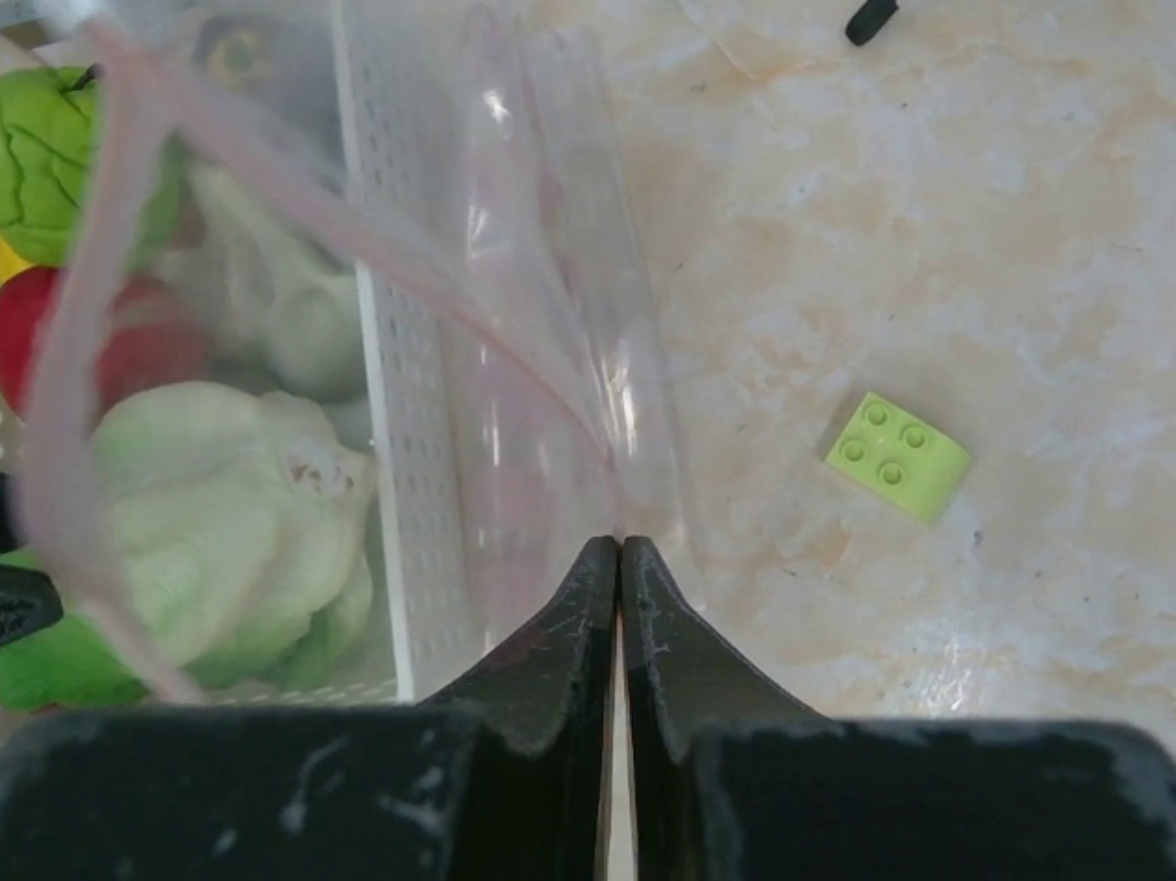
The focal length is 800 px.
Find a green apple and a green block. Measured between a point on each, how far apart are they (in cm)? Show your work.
Green apple: pixel (36, 150), depth ~ 25.5 cm
Green block: pixel (900, 450), depth ~ 30.1 cm
Offset in the image plane ~ 30.8 cm
Depth offset = 30.1 - 25.5 = 4.6 cm
Straight-line distance = sqrt(offset in the image plane**2 + depth offset**2) = sqrt(30.8**2 + 4.6**2) = 31.1 cm
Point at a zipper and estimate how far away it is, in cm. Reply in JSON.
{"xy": [413, 291], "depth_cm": 31.6}
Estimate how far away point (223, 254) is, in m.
0.337
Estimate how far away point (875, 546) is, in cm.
31.8
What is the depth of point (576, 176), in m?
0.354
